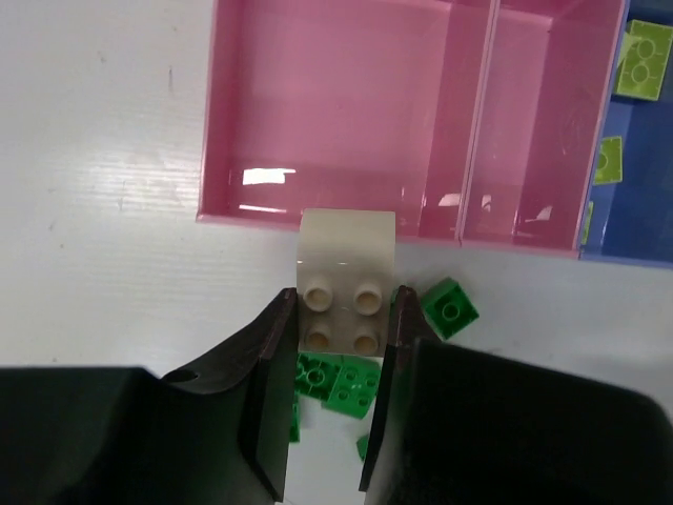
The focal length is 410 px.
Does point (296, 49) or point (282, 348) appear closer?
point (282, 348)

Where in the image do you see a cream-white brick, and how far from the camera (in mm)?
[347,253], 140 mm

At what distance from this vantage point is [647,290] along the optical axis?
332 millimetres

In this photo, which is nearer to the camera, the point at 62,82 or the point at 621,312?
the point at 62,82

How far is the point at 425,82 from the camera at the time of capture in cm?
29.0

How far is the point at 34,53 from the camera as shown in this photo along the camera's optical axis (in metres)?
0.270

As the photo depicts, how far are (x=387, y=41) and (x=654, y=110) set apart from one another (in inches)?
7.62

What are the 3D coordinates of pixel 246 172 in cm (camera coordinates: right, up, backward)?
(-6.3, 5.9, -29.0)

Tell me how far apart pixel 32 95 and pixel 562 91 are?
0.354m

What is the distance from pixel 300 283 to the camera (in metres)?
0.142

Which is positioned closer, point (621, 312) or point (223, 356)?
point (223, 356)

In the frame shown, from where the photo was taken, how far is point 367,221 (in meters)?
0.145

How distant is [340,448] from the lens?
1.087 ft

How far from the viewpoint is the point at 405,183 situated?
300 millimetres

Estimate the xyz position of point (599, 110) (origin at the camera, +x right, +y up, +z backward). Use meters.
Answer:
(0.152, 0.084, -0.235)

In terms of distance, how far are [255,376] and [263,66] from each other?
0.827 feet

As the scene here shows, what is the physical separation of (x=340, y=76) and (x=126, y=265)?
0.202m

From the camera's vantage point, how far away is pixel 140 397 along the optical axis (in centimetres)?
4.2
